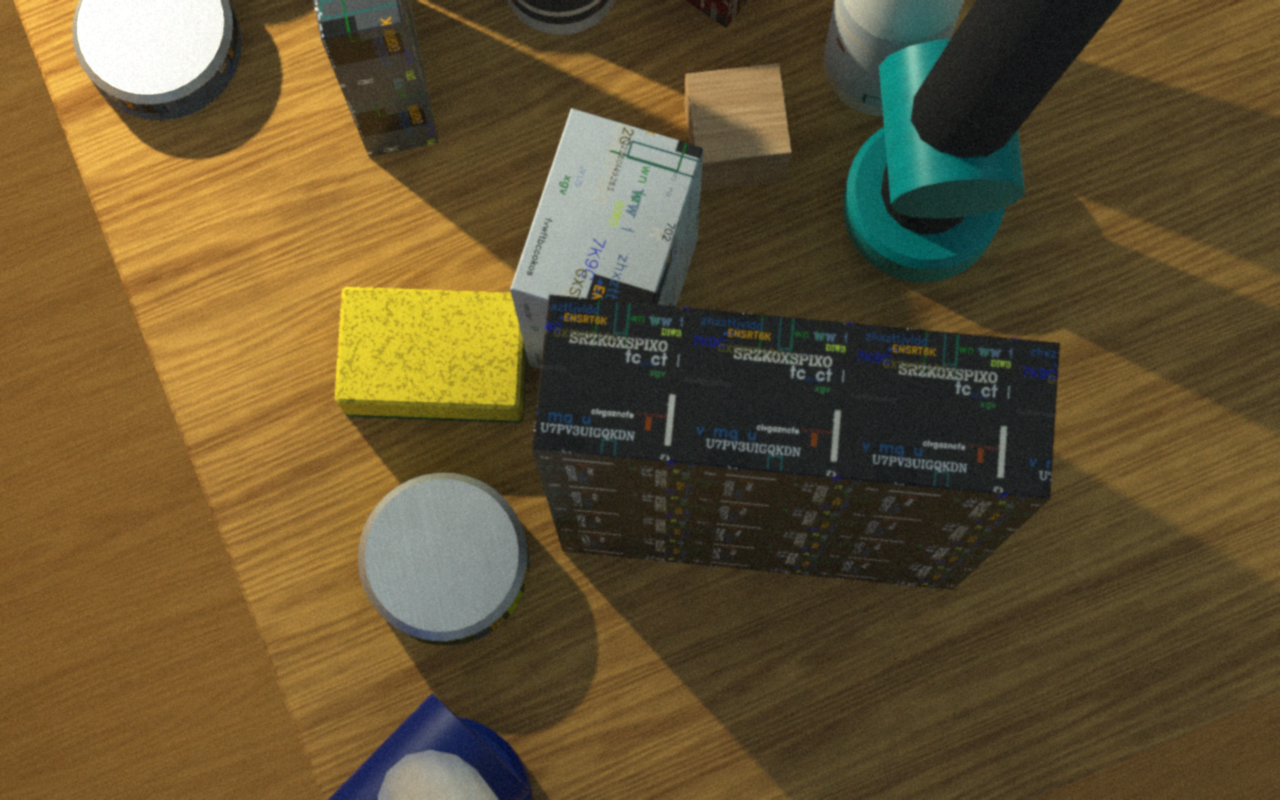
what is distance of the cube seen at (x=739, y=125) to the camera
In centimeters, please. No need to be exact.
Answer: around 115 cm
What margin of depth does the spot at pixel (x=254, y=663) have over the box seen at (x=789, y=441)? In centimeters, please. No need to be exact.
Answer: around 93 cm
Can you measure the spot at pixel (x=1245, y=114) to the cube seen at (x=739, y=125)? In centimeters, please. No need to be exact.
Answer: around 28 cm
